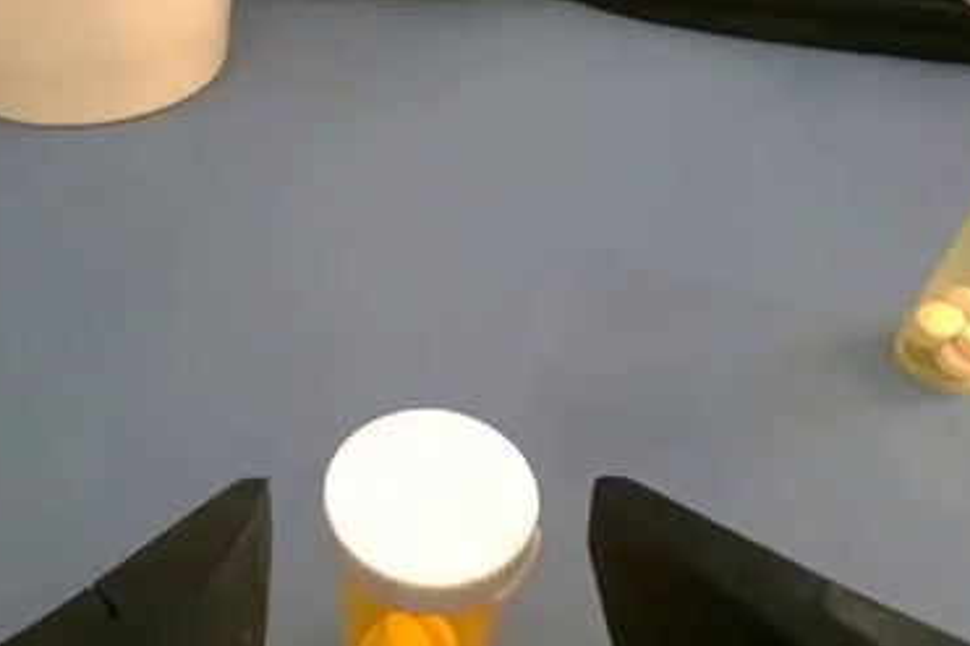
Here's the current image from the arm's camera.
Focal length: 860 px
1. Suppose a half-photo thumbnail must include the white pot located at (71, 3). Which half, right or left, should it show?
Left.
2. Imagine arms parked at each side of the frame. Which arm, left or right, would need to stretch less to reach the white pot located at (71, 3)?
Left.
